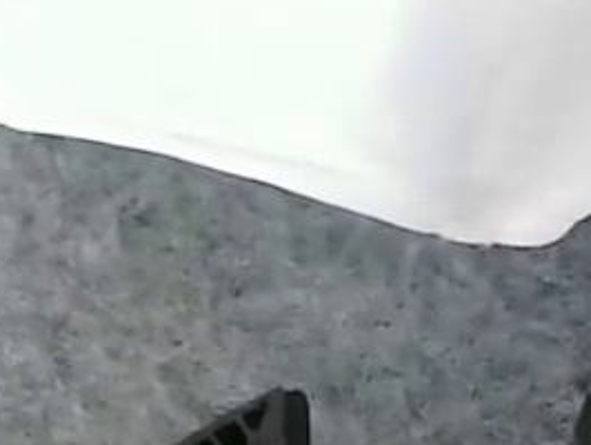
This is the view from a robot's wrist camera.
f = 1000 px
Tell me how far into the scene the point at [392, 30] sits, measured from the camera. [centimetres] Looks like 15.2 centimetres.
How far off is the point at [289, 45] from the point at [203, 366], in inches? I get 2.7 inches.
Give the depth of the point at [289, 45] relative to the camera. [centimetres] Its depth is about 15.6 centimetres.
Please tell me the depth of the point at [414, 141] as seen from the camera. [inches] 6.3 inches.
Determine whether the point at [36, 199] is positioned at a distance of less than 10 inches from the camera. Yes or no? Yes
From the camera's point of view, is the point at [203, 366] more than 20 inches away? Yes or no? No
